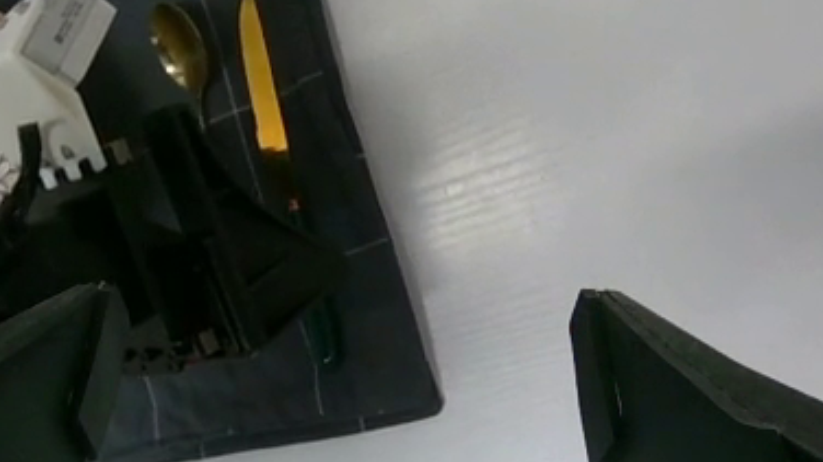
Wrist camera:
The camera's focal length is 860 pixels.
distance, fingertips to the gold knife at (x=322, y=333) (centimeters): 28.2
tool tip to the gold spoon at (x=176, y=38) (centimeters): 32.2
